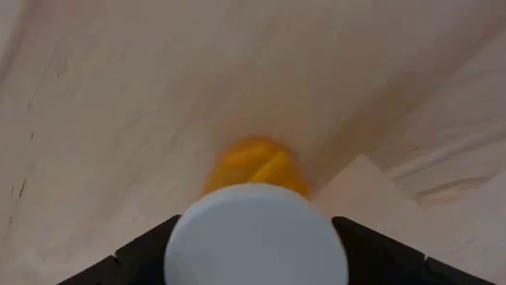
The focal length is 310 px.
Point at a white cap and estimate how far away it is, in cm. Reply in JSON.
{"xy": [255, 264], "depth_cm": 7.7}
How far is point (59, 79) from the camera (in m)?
0.131
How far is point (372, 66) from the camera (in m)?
0.114
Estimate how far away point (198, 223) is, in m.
0.075
